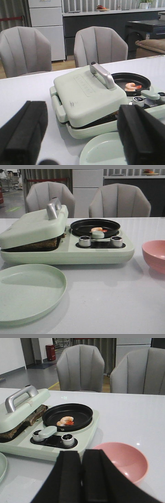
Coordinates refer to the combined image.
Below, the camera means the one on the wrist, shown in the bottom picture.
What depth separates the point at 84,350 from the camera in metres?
1.74

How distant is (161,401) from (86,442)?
513mm

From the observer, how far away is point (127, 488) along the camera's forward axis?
7.2 cm

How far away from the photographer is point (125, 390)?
1295 mm

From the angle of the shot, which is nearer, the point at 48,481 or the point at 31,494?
the point at 48,481

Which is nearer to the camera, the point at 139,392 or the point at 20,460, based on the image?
the point at 20,460

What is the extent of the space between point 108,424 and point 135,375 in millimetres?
792

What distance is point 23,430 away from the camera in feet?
1.65

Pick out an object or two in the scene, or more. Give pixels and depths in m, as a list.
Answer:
- round black pan (67, 415): 0.585 m

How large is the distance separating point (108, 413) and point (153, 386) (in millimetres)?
706

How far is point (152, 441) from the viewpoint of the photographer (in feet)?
1.73

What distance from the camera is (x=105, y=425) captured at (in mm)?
621

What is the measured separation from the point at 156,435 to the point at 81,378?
138.7 centimetres

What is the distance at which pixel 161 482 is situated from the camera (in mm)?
393

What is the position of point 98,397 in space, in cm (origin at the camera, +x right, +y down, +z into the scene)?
(8.4, -11.9, 86.7)

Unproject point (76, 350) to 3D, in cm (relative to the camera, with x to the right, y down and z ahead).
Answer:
(-5.9, -73.0, 174.6)

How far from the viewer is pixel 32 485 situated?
0.40m

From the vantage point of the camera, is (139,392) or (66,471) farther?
(139,392)
